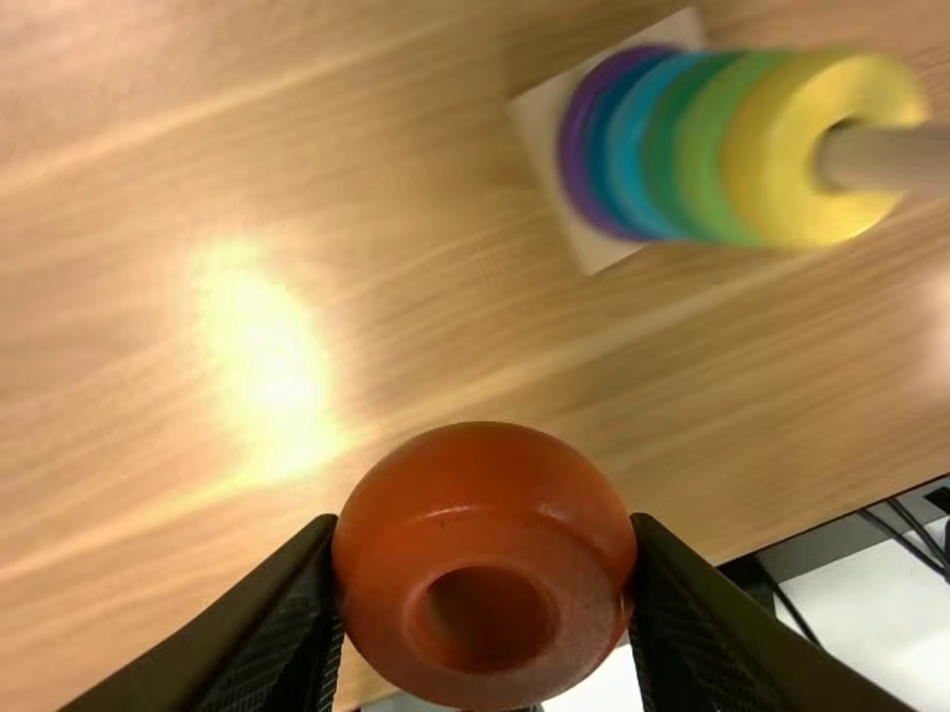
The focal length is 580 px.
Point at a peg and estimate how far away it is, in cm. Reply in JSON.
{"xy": [891, 156], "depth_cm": 12.4}
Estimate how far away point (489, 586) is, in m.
0.081
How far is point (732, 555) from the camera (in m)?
0.377
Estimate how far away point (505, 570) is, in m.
0.072
